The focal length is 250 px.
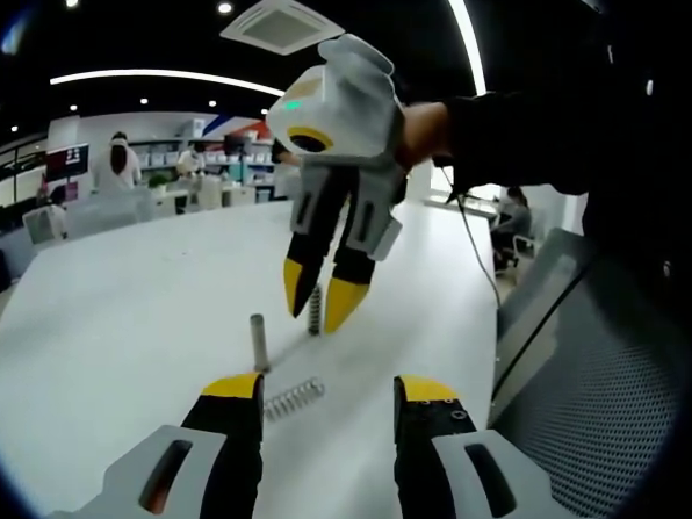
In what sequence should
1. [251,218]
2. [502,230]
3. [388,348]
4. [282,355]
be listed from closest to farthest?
[282,355]
[388,348]
[251,218]
[502,230]

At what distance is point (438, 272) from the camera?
0.49m

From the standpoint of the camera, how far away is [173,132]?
10.532ft

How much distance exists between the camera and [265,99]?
13.047 ft

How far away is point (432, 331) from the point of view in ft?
0.94

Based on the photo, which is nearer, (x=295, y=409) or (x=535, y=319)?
(x=295, y=409)

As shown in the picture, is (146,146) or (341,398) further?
(146,146)

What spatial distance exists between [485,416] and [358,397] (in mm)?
118

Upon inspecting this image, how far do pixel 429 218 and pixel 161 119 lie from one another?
15.314 feet

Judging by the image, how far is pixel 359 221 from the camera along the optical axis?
0.17 metres

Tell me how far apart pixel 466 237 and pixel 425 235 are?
198 millimetres

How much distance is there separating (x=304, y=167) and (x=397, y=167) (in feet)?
0.26

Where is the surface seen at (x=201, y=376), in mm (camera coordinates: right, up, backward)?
(-129, -106, -176)

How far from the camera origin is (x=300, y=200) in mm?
196

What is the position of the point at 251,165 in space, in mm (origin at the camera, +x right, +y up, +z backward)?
(-1675, 1687, -3937)

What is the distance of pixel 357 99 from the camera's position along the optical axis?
0.11 m

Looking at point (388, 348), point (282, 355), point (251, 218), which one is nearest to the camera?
point (282, 355)

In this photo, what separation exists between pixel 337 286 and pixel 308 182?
0.09 meters

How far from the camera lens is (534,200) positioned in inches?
116.85

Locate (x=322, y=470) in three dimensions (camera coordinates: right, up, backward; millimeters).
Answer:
(-14, -137, -115)

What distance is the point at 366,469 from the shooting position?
0.387 feet

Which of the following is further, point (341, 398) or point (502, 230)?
point (502, 230)

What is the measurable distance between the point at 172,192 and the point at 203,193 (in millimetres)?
396
